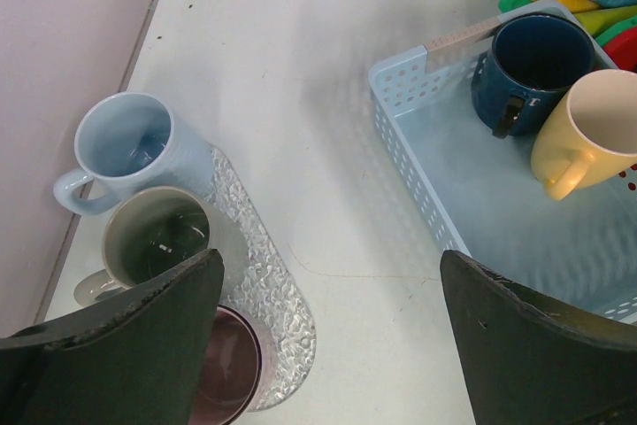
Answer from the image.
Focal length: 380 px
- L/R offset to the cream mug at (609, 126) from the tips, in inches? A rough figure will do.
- 10 in to the right
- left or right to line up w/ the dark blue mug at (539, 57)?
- right
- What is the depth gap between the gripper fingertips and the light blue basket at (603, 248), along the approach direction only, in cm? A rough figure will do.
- approximately 13 cm
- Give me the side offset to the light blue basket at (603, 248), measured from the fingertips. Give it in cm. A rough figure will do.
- 27 cm to the right
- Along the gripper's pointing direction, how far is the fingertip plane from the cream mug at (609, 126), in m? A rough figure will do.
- approximately 0.19 m
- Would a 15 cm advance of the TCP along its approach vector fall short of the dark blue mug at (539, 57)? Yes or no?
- yes
